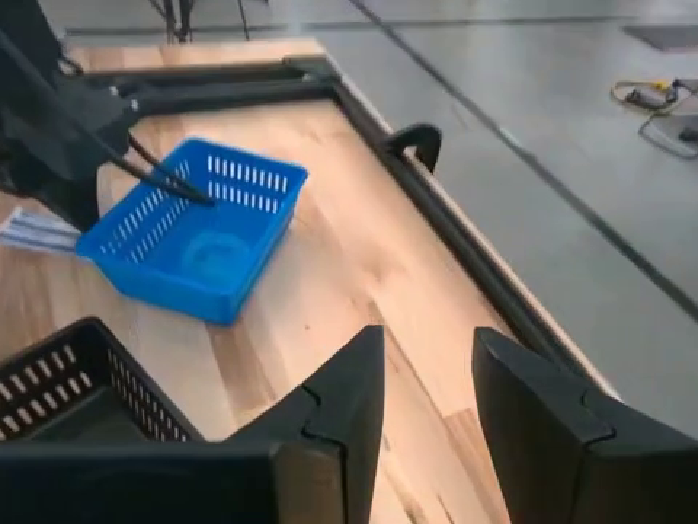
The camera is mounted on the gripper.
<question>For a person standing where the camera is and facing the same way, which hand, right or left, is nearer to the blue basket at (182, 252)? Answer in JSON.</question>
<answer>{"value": "left"}</answer>
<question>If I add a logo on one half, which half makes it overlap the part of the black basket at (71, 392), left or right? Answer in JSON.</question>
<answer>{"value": "left"}</answer>
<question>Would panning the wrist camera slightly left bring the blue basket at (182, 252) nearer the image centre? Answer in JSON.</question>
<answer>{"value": "yes"}</answer>
